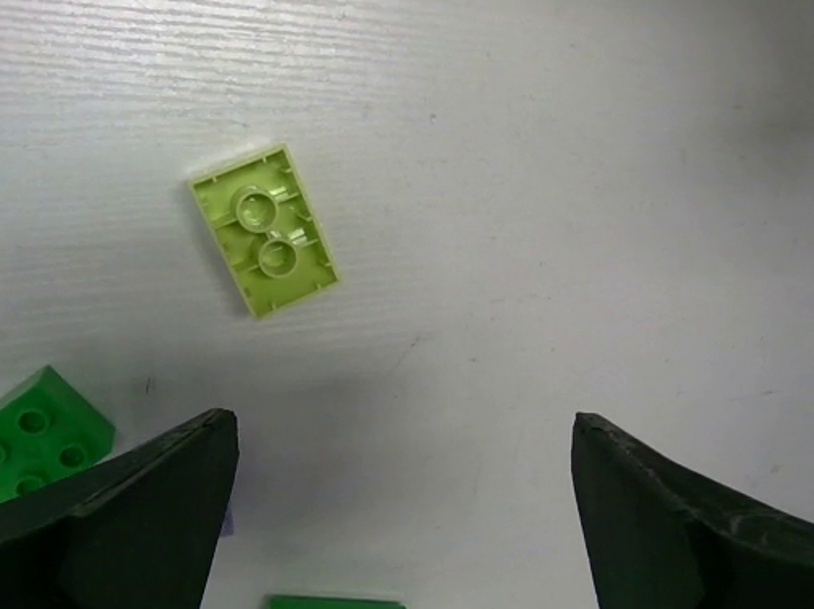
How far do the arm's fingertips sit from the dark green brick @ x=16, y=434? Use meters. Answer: 0.128
